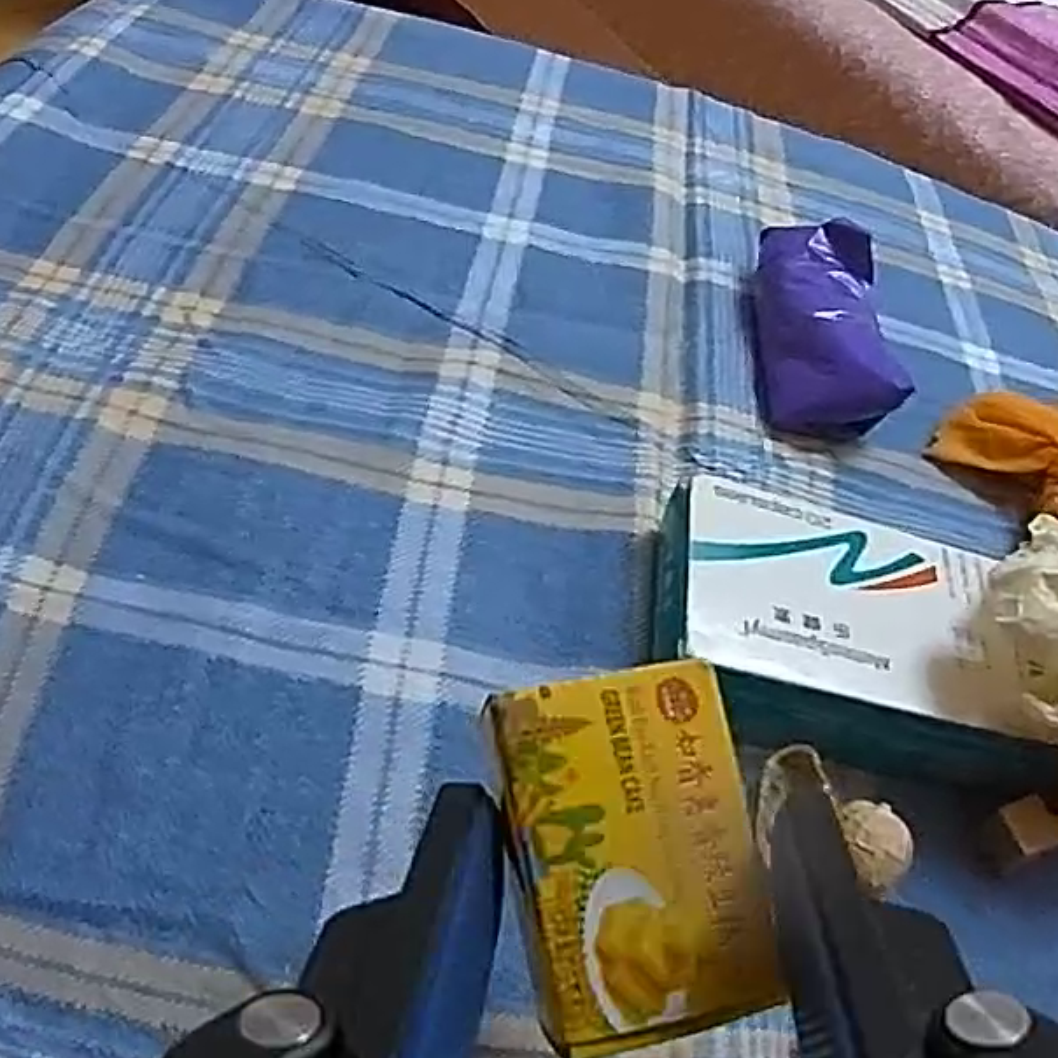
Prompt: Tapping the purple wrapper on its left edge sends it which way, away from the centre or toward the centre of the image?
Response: away from the centre

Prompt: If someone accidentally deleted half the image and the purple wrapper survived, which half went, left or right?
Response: left

